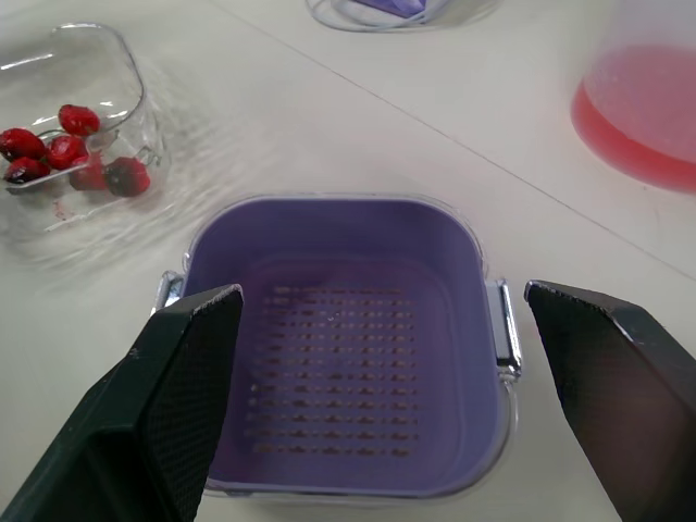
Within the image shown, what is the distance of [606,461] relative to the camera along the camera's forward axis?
70mm

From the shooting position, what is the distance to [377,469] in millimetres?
205

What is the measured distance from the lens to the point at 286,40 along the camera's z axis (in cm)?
45.0

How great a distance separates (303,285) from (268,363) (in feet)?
0.17

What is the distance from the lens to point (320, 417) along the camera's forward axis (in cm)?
22.4

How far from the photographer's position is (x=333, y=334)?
24.7 cm

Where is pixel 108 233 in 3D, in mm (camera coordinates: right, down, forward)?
(-172, -21, 309)

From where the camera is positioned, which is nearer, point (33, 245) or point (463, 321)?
point (463, 321)

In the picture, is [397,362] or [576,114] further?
[576,114]

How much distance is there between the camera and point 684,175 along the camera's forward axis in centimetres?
31.3

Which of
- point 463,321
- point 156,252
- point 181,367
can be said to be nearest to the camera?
point 181,367

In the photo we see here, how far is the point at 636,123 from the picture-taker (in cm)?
30.7

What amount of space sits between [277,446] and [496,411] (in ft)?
0.38

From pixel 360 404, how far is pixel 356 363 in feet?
0.07

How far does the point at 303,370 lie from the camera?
0.24 m

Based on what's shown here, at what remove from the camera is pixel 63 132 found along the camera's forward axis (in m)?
0.37

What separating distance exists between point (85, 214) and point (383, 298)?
0.23 meters

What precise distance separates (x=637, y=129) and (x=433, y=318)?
0.22 metres

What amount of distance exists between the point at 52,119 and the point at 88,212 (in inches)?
4.85

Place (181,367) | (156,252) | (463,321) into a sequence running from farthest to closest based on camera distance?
(156,252)
(463,321)
(181,367)

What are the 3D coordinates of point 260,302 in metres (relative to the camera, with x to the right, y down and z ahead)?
(-0.051, 0.025, 0.256)

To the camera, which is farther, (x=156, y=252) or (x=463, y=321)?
(x=156, y=252)

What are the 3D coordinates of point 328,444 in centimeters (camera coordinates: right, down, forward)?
(-0.8, 9.3, 21.6)
